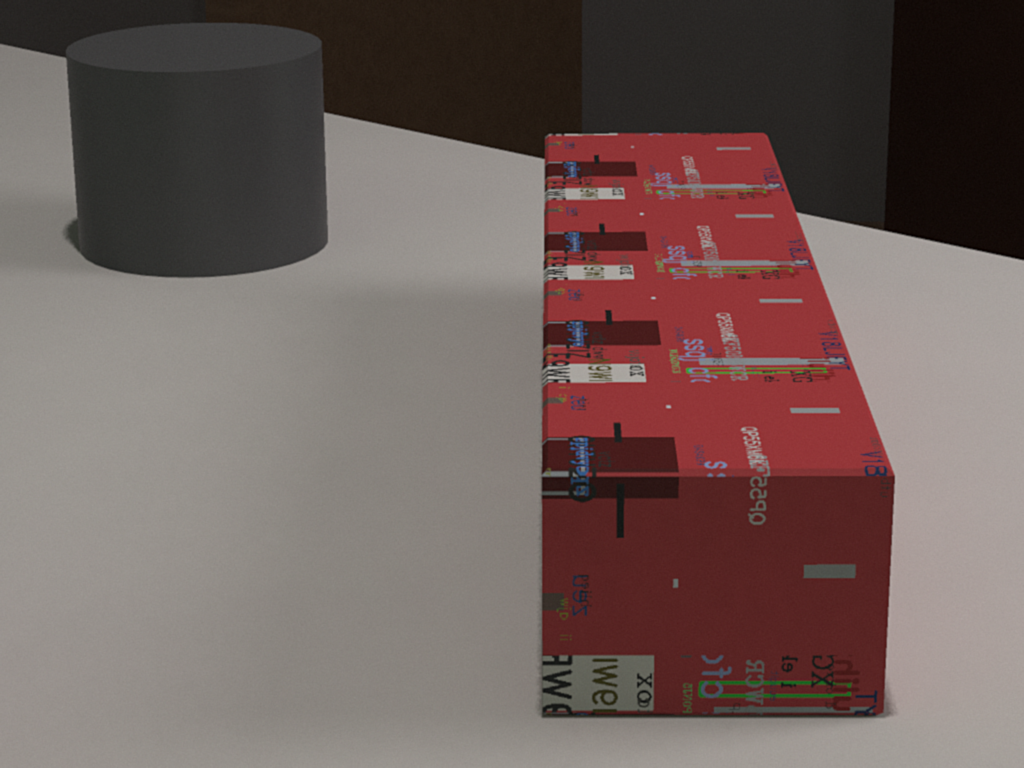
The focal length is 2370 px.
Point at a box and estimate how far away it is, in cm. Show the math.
Pixel: (701, 444)
Opposite edges: (542, 423), (874, 423)
Size in the image = 874 - 542 = 332 px
Real size ~ 4.6 cm
Depth = focal length * real size / size in the image = 2370 * 4.6 / 332 = 32.8 cm
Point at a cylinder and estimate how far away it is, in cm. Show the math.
Pixel: (198, 148)
Opposite edges: (73, 154), (324, 145)
Size in the image = sqrt((324 - 73)**2 + (154 - 145)**2) = 251 px
Real size ~ 5.6 cm
Depth = focal length * real size / size in the image = 2370 * 5.6 / 251 = 52.9 cm
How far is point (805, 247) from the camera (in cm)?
41.2
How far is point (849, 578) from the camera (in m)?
0.317
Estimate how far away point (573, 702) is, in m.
0.323
